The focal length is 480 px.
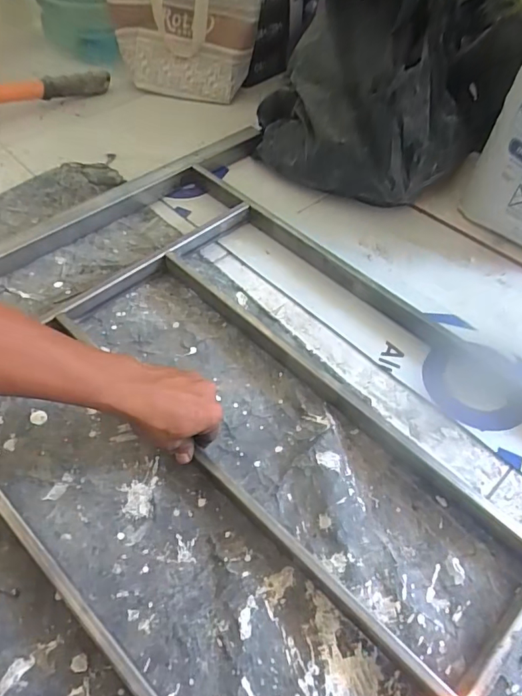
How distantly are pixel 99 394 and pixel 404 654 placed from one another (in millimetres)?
355

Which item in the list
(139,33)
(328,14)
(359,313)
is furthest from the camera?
(139,33)

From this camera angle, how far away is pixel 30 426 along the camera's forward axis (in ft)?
1.875

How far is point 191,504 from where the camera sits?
1.702 feet

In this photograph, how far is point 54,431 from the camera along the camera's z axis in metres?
0.571

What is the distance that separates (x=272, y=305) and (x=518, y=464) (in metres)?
0.385

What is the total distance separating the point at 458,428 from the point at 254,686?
0.372 metres

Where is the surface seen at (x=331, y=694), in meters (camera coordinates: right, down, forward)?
(0.063, 0.310, 0.421)

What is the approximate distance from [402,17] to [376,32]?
0.138 feet

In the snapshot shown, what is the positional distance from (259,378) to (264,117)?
57.0cm

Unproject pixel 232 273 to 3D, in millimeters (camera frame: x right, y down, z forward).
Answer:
(-45, -116, 762)

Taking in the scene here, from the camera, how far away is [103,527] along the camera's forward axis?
1.657ft

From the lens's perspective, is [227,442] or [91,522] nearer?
[91,522]

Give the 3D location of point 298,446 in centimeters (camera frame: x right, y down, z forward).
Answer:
(4.4, 11.7, 57.0)

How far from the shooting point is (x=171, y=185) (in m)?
0.859

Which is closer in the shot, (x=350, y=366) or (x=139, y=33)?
(x=350, y=366)

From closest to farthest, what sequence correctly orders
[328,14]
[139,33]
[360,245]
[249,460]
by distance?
[249,460]
[360,245]
[328,14]
[139,33]

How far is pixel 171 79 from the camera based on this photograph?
1.065 meters

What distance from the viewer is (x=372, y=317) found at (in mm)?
703

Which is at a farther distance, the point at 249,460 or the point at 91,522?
the point at 249,460

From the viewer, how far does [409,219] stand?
0.830 metres

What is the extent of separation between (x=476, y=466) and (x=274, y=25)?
1.025 metres

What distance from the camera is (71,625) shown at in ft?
1.466
